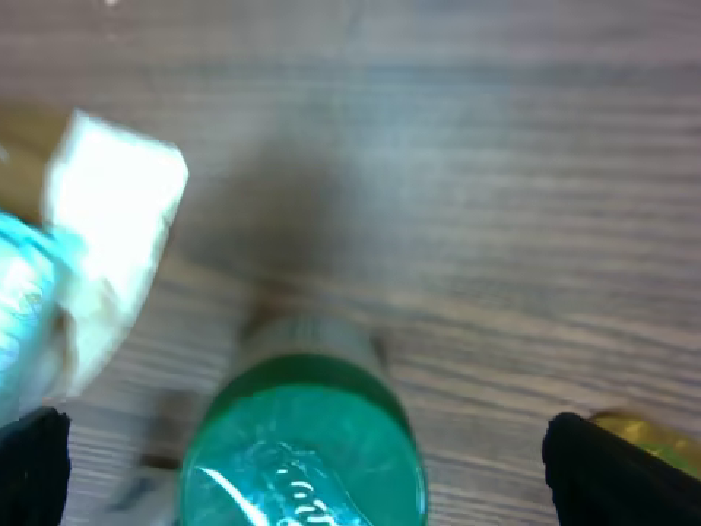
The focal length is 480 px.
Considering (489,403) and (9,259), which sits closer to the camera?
(9,259)

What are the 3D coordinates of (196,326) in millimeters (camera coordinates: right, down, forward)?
(-66, 27, 199)

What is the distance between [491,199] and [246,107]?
0.11m

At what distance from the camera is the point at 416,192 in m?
0.20

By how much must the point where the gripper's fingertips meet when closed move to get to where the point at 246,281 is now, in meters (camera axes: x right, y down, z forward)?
(-0.037, -0.027, 0.103)

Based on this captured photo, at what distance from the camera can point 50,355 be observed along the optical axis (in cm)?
17.8

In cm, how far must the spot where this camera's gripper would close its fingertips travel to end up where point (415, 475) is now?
2.2

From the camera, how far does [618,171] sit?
0.20m

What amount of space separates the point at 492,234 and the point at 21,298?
183mm

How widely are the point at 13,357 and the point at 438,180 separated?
174mm

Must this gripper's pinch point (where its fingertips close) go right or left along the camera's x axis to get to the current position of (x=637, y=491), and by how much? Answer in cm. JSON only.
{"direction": "right", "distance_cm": 4.8}

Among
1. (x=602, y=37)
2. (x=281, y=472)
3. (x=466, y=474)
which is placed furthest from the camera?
(x=466, y=474)

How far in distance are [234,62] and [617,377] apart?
8.33 inches

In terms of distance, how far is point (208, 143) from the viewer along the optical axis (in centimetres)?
18.9

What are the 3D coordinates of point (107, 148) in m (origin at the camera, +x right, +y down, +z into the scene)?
(-0.097, -0.046, 0.182)

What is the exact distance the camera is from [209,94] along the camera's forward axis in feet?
0.61

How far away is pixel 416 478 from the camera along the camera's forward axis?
0.318 ft

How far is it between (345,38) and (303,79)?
0.076ft

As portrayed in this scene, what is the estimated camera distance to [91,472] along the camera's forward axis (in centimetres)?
20.3

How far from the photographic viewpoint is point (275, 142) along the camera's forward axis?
19.1 cm

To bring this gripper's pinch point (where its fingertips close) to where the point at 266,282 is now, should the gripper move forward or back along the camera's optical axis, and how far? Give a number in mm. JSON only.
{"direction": "forward", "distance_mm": 104}

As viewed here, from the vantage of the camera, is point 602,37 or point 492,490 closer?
point 602,37

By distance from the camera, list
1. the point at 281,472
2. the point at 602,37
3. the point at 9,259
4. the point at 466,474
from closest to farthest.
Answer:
the point at 281,472, the point at 9,259, the point at 602,37, the point at 466,474

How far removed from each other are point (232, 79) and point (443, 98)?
85 mm

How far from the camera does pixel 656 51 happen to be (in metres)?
0.20

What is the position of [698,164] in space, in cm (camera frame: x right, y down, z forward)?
(14.5, -4.1, 20.6)

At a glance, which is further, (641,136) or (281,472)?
(641,136)
